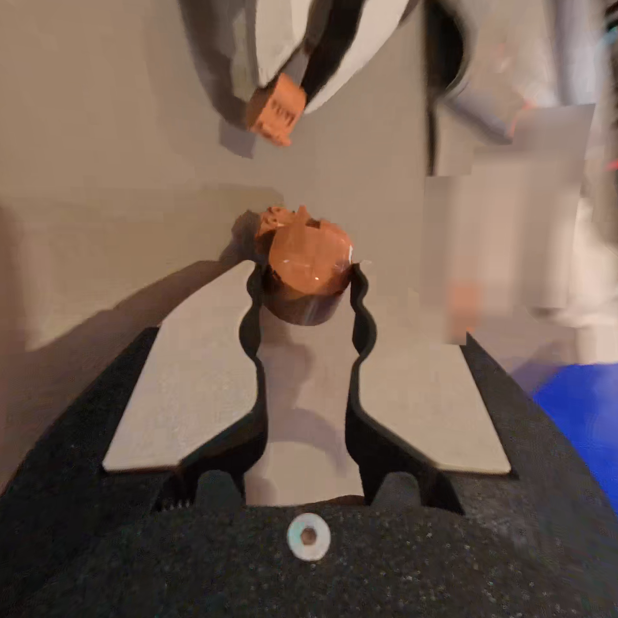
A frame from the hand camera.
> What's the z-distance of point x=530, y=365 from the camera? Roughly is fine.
Around 32 centimeters.
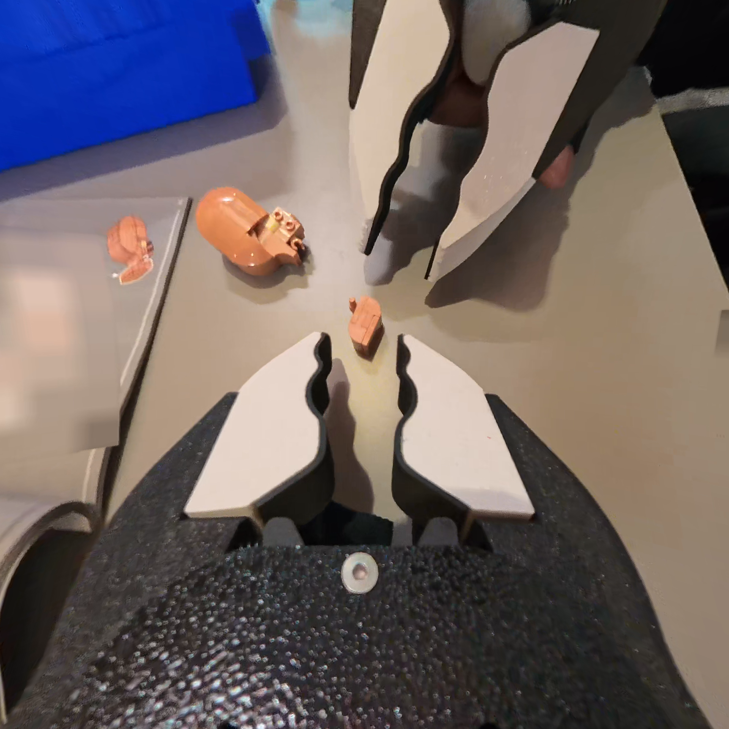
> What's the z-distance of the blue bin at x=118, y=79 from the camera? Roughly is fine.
Around 19 centimeters.
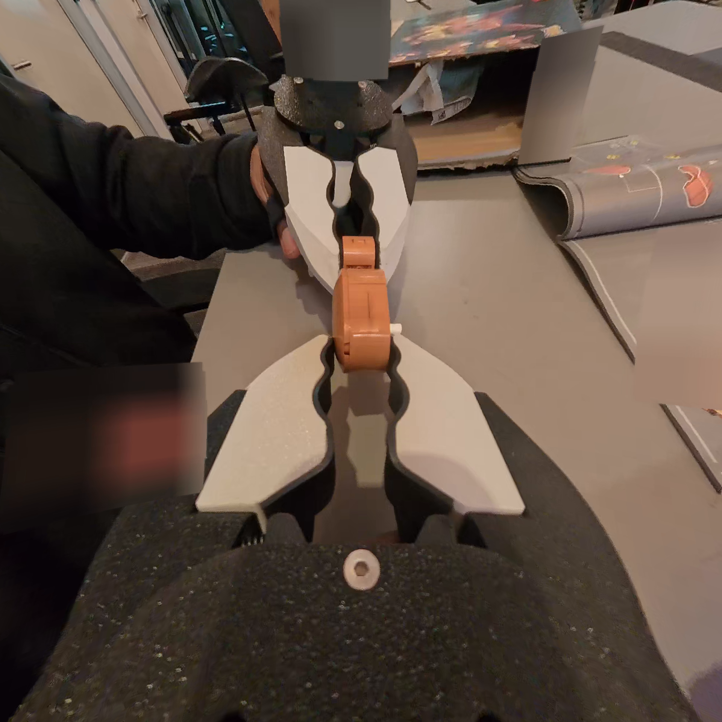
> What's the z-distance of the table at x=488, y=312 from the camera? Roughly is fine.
Around 22 centimeters.
